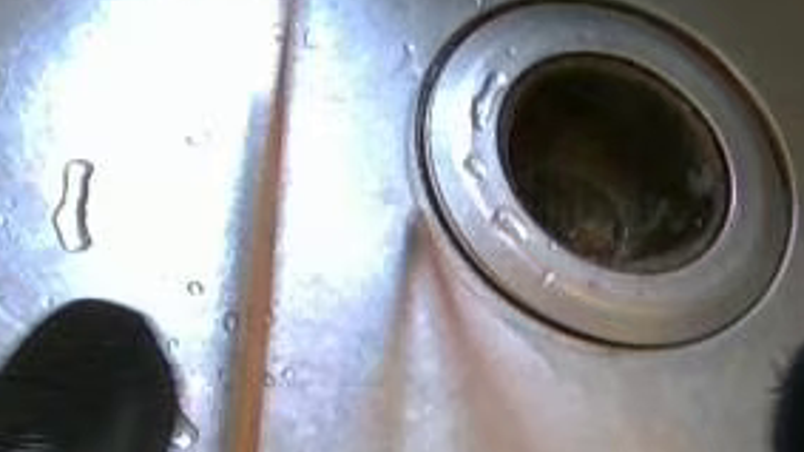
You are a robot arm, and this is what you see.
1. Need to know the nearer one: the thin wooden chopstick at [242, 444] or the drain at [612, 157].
thin wooden chopstick
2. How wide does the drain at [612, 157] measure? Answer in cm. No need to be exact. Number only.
10
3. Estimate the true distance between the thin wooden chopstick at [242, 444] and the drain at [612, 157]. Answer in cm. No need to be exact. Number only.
12
